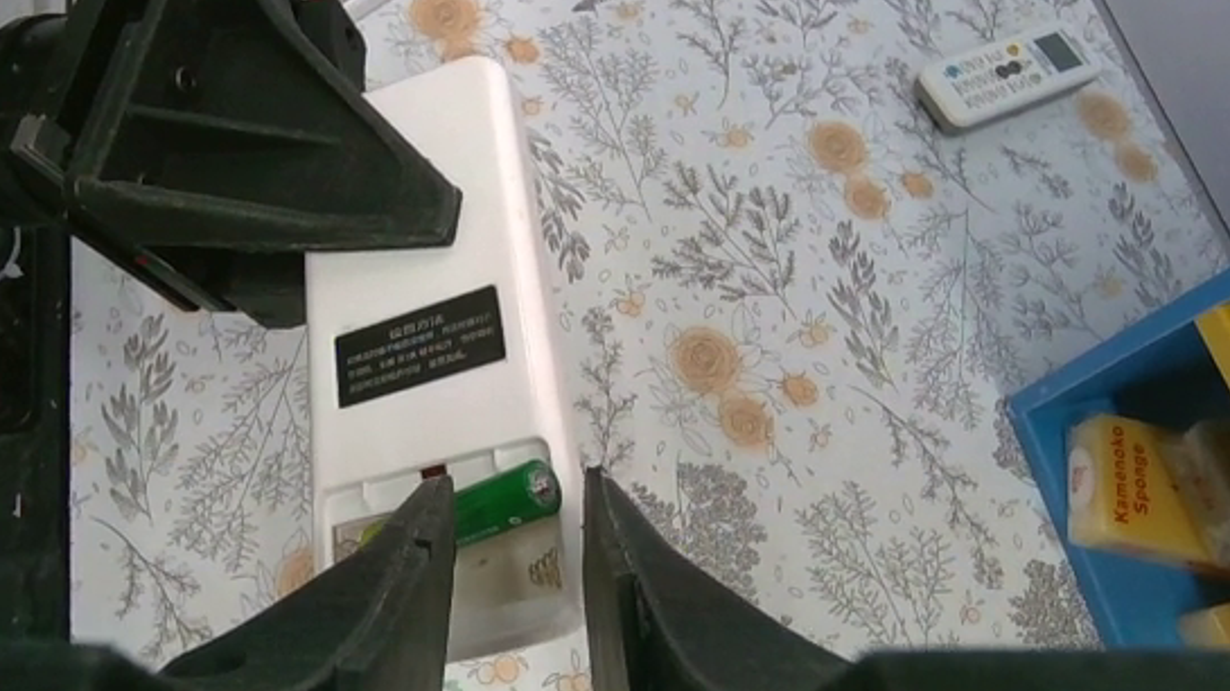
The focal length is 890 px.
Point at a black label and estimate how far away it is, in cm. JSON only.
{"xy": [452, 337], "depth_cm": 17.7}
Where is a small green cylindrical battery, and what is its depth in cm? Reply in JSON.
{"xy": [522, 495], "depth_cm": 15.8}
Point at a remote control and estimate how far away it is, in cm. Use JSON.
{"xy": [985, 84], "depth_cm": 57.0}
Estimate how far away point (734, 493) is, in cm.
46.8
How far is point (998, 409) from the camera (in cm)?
50.5
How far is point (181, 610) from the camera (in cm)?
41.5
